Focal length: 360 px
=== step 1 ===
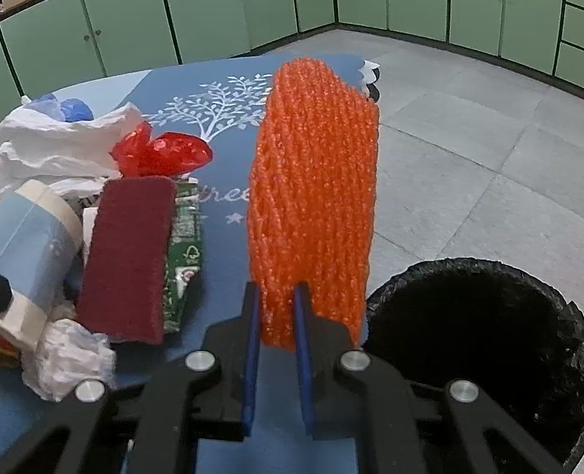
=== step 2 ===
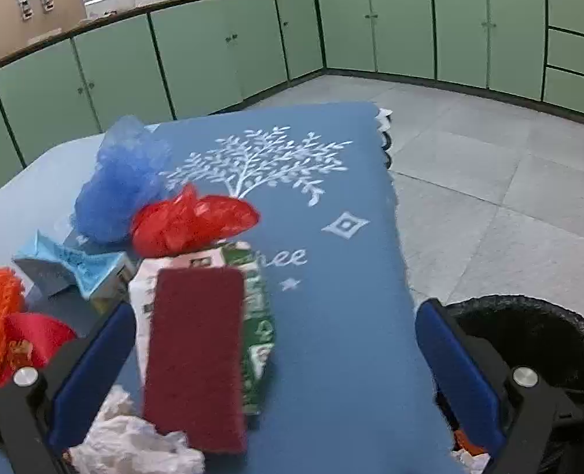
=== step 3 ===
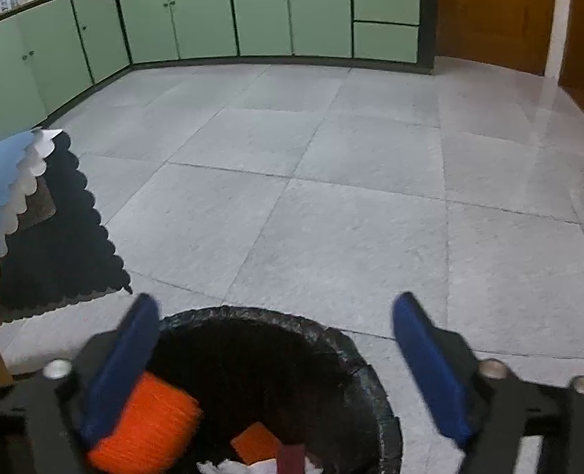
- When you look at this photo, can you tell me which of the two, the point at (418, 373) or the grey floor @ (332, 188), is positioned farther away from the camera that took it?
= grey floor @ (332, 188)
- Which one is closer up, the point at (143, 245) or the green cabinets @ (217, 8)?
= point at (143, 245)
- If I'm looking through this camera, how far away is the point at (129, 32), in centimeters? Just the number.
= 206.7
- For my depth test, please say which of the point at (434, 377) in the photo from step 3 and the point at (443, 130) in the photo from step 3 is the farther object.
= point at (443, 130) in the photo from step 3
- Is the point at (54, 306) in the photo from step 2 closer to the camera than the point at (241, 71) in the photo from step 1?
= yes
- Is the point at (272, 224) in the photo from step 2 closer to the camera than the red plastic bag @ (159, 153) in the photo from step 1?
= no
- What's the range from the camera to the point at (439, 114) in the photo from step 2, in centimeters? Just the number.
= 169.0
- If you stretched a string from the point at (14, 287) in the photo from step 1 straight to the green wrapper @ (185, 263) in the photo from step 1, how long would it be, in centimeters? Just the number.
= 8.8
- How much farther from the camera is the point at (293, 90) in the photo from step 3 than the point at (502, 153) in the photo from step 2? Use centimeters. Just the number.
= 33.7
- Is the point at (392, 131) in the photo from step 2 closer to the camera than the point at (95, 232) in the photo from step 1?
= no
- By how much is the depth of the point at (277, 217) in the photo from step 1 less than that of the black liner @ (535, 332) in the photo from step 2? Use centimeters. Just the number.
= 27.4
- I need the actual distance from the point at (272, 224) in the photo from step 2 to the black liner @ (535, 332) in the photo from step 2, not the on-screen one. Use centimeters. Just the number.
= 40.5
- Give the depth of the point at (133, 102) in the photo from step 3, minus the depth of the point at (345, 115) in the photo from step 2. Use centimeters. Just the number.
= 131.6
